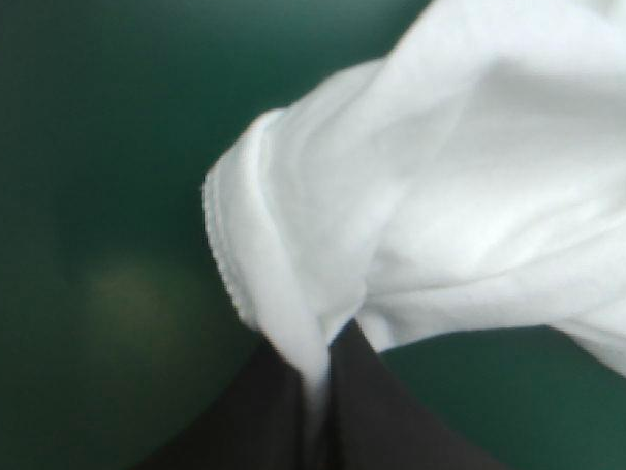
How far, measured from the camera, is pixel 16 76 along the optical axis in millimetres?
106

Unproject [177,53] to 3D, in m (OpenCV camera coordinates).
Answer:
(-0.028, -0.038, 0.105)

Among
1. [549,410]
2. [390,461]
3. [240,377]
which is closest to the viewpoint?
[390,461]

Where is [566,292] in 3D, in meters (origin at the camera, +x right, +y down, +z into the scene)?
(0.058, 0.013, 0.120)

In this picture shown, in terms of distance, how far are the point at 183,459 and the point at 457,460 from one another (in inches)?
1.29

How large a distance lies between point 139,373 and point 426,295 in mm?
75

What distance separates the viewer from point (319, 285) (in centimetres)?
11.2

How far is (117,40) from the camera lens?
0.340ft

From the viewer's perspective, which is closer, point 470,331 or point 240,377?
point 240,377

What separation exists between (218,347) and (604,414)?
4.13 inches

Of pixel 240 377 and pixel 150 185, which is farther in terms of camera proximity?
pixel 150 185

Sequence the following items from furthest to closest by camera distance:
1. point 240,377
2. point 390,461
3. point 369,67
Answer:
point 369,67
point 240,377
point 390,461

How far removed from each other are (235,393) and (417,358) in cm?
6.6

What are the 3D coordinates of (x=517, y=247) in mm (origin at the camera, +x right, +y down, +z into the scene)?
(48, 3, 120)

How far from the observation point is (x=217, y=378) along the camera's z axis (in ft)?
0.443

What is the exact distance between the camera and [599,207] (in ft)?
0.395

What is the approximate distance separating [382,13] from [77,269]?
0.090 meters

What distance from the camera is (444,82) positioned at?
10.9 centimetres

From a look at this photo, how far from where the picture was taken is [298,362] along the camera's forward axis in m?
0.091

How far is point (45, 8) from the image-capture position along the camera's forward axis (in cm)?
10.1

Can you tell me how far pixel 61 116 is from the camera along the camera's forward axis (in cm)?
10.9

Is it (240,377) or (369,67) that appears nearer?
(240,377)
